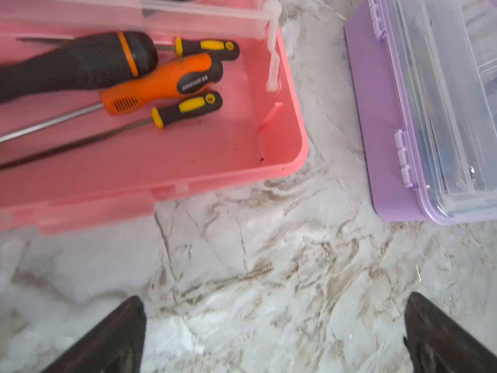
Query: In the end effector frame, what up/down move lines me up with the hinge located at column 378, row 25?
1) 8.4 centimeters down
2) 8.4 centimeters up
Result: 2
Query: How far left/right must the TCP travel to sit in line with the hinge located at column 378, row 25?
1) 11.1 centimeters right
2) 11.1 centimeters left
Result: 1
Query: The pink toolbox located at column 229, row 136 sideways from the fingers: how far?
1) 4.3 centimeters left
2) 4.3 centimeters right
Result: 1
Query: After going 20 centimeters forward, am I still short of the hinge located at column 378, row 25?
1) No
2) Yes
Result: 2
